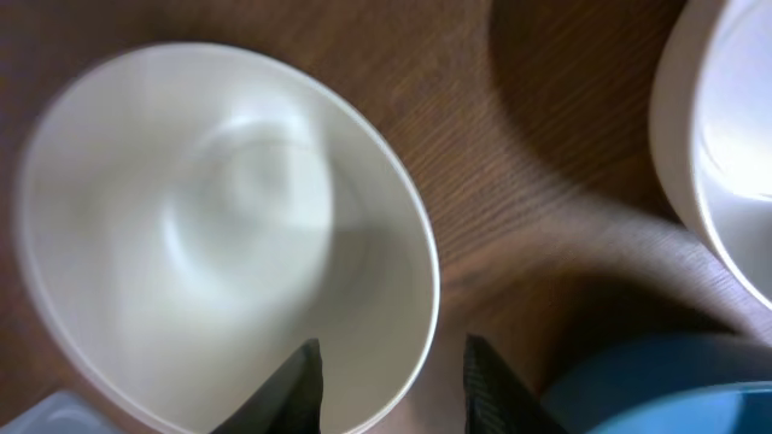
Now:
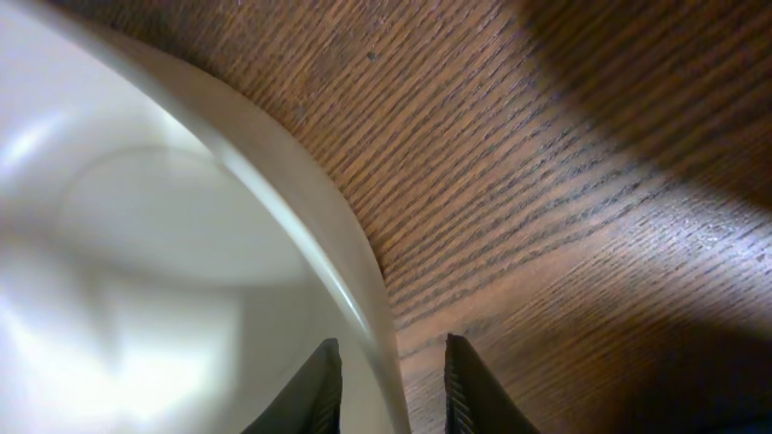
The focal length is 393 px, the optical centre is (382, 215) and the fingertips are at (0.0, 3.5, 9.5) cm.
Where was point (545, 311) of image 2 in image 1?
[513, 268]
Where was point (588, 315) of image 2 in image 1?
[538, 271]
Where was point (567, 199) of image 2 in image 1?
[526, 197]
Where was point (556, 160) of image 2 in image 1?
[519, 175]
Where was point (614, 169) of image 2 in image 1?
[551, 181]
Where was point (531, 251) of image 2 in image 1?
[505, 229]
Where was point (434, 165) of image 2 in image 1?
[450, 175]
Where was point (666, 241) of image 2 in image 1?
[583, 225]
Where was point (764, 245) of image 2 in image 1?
[635, 228]
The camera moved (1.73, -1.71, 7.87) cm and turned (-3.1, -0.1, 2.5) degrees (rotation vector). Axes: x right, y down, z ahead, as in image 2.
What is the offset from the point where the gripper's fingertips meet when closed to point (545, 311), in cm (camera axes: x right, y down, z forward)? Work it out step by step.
In image 1: (513, 268)
Lens distortion: small
Corrected for the turn = (513, 268) rotated by (3.1, 0.1, -2.5) degrees = (515, 241)
Shift in y = 241 - 311 = -70 px
Pixels from centre = 241 - 215 = 26 px
Depth = (focal length * move down - pixels from centre * move ahead) / shift = (393 * (-1.71) - 26 * 7.87) / (-70) = (-672.03 - 204.62) / (-70) = -876.65 / (-70) = 12.5 cm
Right of the camera = (x - centre x) * depth / focal length = (545 - 382) * 12.5 / 393 = 5.2 cm
Down from the camera = (y - centre y) * depth / focal length = (311 - 215) * 12.5 / 393 = 3.1 cm
Offset = (right, down, depth) - fingertips = (5.2, 3.1, 12.5) - (0.0, 3.5, 9.5) = (5.2, -0.4, 3.0) cm
Between the fingers? no
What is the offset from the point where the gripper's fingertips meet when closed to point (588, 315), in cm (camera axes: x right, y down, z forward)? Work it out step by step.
In image 1: (538, 271)
Lens distortion: small
Corrected for the turn = (538, 271) rotated by (3.1, 0.1, -2.5) degrees = (540, 243)
Shift in y = 243 - 315 = -72 px
Pixels from centre = 243 - 215 = 28 px
Depth = (focal length * move down - pixels from centre * move ahead) / shift = (393 * (-1.71) - 28 * 7.87) / (-72) = (-672.03 - 220.36) / (-72) = -892.39 / (-72) = 12.4 cm
Right of the camera = (x - centre x) * depth / focal length = (588 - 382) * 12.4 / 393 = 6.5 cm
Down from the camera = (y - centre y) * depth / focal length = (315 - 215) * 12.4 / 393 = 3.2 cm
Offset = (right, down, depth) - fingertips = (6.5, 3.2, 12.4) - (0.0, 3.5, 9.5) = (6.5, -0.3, 2.9) cm
Between the fingers? no
